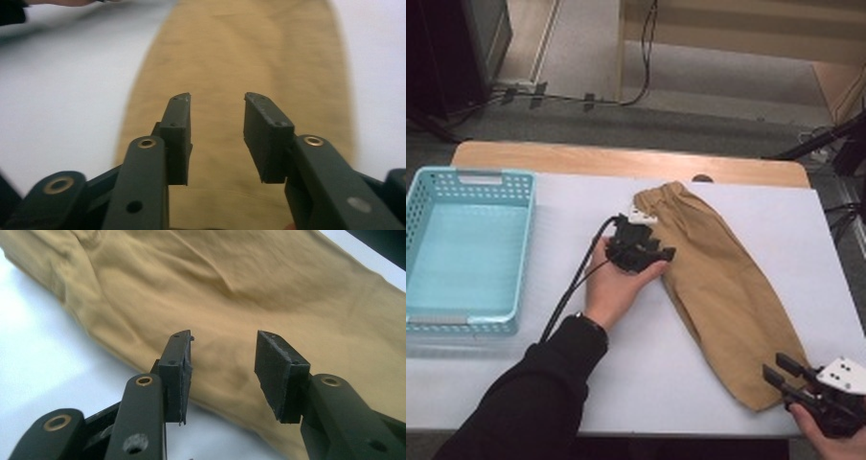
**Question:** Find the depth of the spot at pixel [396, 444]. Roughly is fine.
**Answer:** approximately 5 cm

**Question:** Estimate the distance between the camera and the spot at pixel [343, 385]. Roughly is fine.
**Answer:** approximately 7 cm

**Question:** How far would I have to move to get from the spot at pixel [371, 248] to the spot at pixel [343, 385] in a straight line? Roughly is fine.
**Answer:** approximately 38 cm

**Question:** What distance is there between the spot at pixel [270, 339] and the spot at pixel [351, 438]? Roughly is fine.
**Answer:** approximately 5 cm

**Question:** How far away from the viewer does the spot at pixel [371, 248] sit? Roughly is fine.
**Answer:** approximately 33 cm

